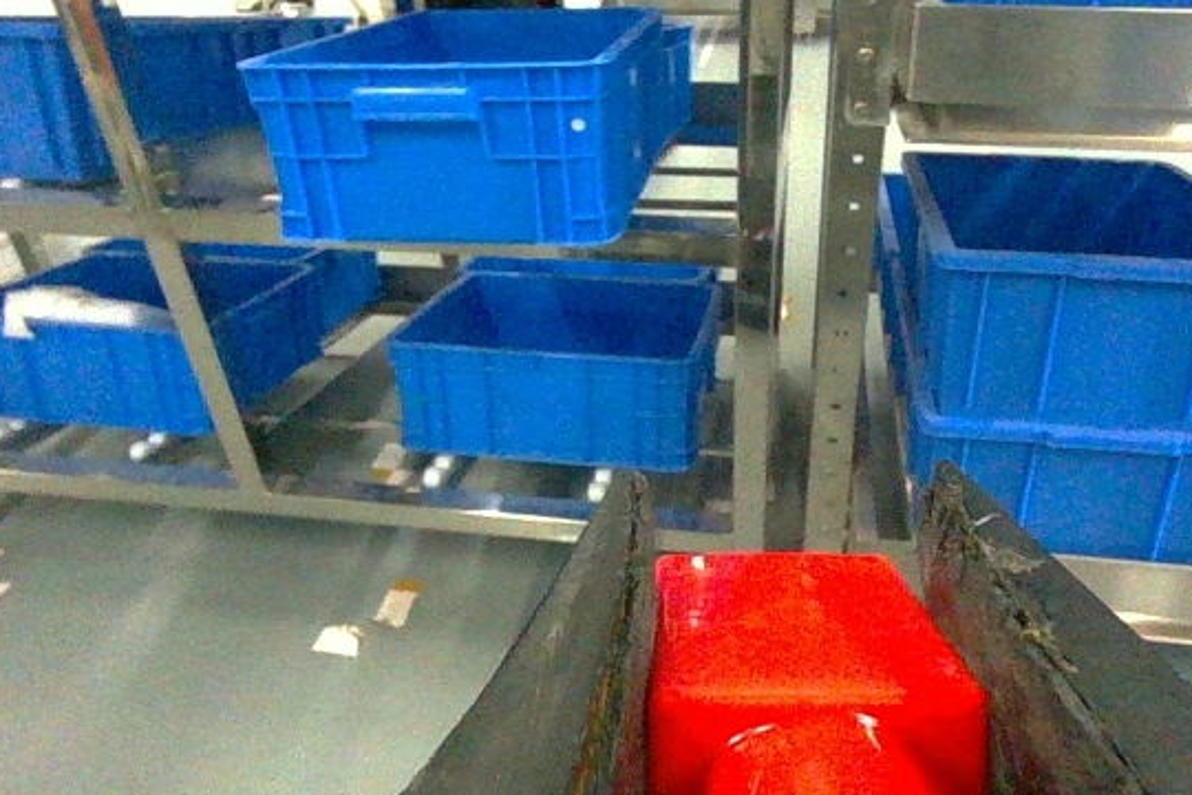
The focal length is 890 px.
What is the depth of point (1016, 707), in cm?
7.1
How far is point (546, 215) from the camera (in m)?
0.78
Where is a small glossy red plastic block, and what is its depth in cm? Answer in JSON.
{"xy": [804, 683], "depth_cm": 7.7}
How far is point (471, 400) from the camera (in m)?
1.20
